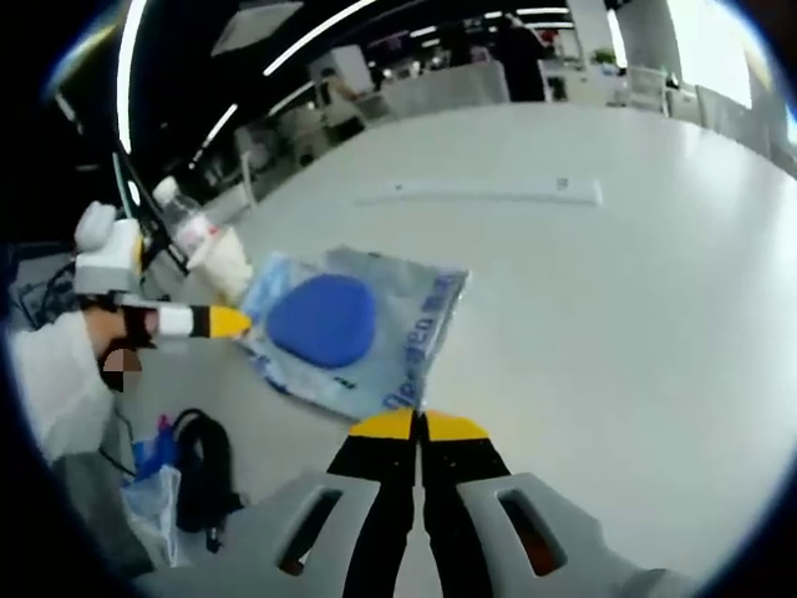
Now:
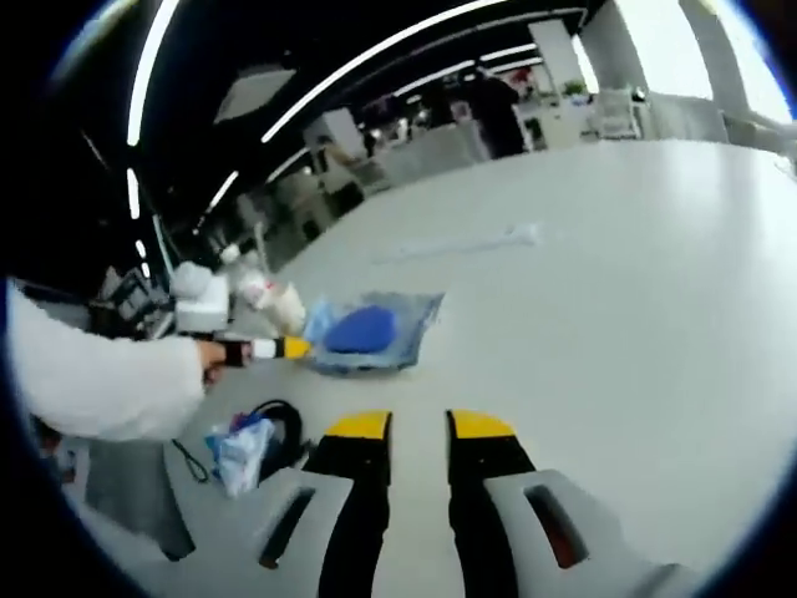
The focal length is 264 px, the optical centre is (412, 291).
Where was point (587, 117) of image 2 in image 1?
[615, 89]
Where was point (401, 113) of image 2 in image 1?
[414, 55]
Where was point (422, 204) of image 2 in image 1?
[430, 137]
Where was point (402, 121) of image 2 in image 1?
[415, 63]
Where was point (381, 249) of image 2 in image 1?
[370, 185]
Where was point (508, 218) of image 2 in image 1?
[550, 165]
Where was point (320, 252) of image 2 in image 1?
[300, 186]
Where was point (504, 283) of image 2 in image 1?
[559, 264]
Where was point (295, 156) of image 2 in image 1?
[299, 90]
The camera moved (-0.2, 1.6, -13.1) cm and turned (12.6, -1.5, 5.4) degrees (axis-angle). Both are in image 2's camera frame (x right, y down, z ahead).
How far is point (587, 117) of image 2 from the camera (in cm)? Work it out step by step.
In image 1: (615, 89)
Lens distortion: too large to triangulate
Depth by eye ≈ 198.7 cm
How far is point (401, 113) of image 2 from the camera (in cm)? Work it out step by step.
In image 1: (414, 55)
Lens distortion: too large to triangulate
Depth by eye ≈ 295.4 cm
